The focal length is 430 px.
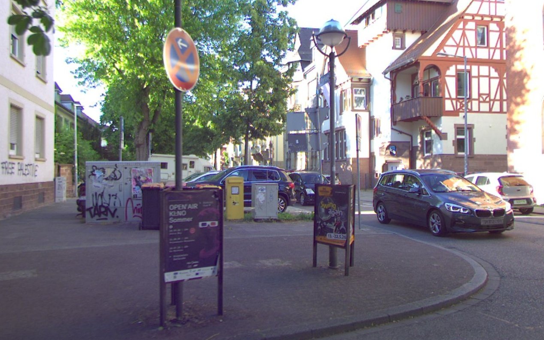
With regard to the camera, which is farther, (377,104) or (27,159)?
(377,104)

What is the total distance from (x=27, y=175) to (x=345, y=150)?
27845 millimetres

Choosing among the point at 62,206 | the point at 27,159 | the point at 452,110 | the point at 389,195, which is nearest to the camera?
the point at 389,195

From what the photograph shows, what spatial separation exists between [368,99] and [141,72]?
2006cm

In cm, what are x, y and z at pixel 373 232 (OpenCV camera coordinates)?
(244, 145, 1058)

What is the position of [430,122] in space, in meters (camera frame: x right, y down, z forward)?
(11.33, -3.29, 31.49)

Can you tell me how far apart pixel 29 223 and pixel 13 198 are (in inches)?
105

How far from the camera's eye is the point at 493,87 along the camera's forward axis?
3092cm

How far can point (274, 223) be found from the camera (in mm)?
11855

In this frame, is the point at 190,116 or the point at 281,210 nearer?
the point at 281,210

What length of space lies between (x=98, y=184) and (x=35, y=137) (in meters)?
5.99

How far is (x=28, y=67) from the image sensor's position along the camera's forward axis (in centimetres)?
1421

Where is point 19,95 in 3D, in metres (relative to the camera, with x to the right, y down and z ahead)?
(-8.26, -2.35, 13.36)

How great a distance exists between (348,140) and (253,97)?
14.0m

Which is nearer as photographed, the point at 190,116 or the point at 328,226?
the point at 328,226

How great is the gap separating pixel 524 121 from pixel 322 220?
644 inches

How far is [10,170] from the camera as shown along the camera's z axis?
1259cm

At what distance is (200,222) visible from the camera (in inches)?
407

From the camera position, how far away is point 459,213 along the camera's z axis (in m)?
10.3

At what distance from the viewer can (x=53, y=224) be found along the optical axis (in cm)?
1062

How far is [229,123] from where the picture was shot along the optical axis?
24.9 metres

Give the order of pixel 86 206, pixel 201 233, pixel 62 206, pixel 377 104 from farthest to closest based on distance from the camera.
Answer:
pixel 377 104 → pixel 62 206 → pixel 86 206 → pixel 201 233

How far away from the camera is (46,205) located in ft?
51.9
